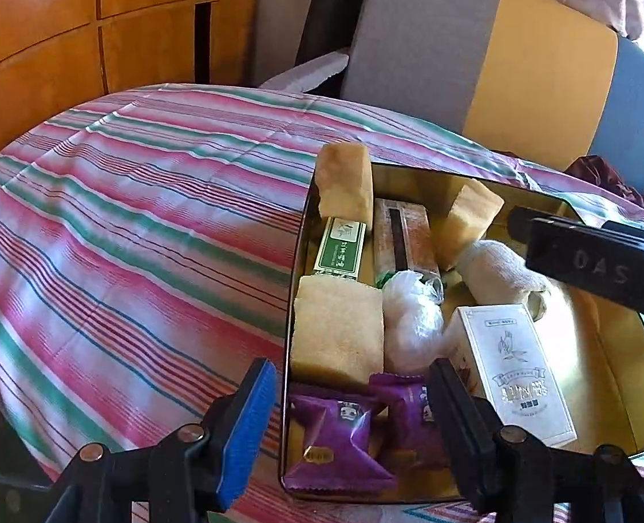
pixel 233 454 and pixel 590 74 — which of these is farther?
pixel 590 74

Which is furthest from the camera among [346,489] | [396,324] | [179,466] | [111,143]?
[111,143]

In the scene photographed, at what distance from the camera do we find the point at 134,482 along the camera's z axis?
2.47 inches

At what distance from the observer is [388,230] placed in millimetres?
294

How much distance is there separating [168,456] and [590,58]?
1144 millimetres

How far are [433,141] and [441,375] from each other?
457mm

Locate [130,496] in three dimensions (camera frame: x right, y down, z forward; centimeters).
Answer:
(-4.8, 5.6, 6.3)

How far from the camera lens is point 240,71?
1.215 metres

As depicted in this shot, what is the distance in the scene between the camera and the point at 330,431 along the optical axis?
15.9cm

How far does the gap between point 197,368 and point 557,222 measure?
0.720ft

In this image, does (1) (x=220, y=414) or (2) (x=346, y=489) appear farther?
(2) (x=346, y=489)

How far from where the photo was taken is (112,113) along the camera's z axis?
512 mm

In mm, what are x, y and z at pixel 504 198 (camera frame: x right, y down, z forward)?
(187, -67, 326)

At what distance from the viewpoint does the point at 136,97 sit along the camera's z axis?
56.4cm

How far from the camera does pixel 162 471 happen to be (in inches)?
2.46

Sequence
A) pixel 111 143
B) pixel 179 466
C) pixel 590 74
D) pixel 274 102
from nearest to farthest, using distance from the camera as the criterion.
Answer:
1. pixel 179 466
2. pixel 111 143
3. pixel 274 102
4. pixel 590 74

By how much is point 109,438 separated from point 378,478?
164mm

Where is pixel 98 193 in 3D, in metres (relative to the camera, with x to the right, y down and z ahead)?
(-0.263, -0.081, 0.348)

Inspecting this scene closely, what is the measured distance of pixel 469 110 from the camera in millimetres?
863

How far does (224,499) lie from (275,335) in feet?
0.583

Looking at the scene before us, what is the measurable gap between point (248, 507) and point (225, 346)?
0.109m

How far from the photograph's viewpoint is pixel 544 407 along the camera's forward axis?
0.492 feet
